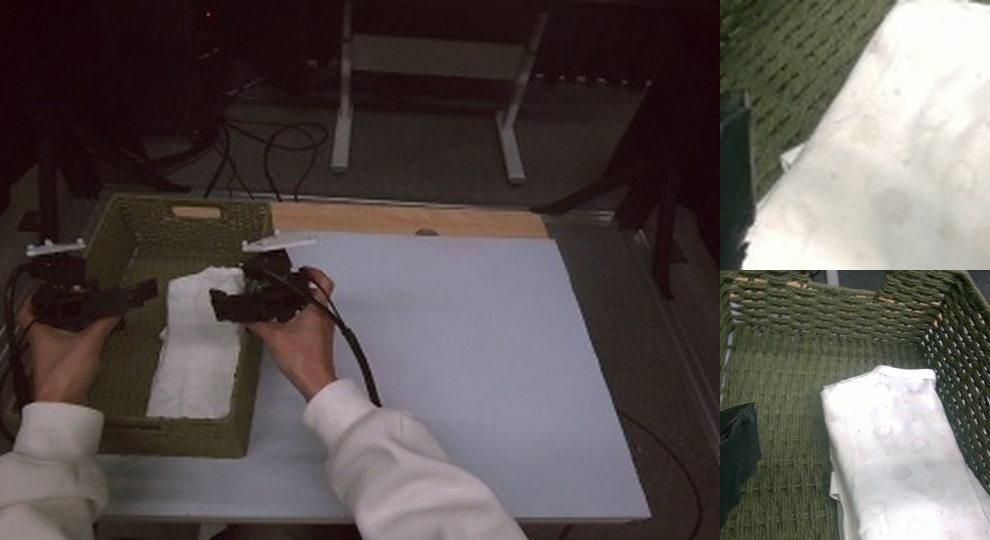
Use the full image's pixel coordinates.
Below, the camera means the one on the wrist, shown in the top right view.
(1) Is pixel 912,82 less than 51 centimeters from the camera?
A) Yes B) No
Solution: A
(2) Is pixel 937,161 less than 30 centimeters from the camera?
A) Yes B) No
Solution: A
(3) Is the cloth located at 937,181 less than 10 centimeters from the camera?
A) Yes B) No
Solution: B
